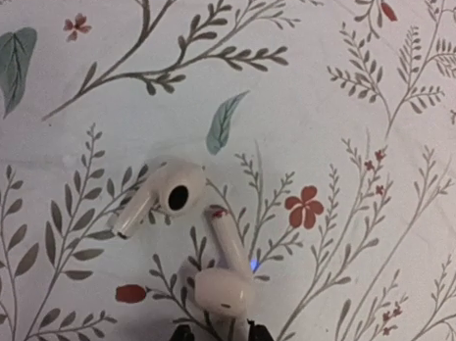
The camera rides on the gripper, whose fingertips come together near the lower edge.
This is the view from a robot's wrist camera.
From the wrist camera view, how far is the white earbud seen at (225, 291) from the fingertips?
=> around 0.016 metres
